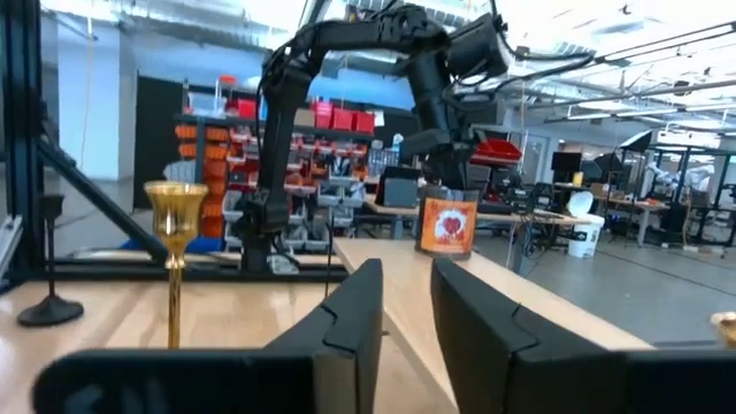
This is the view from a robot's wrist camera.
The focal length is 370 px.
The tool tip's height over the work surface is 24 cm.
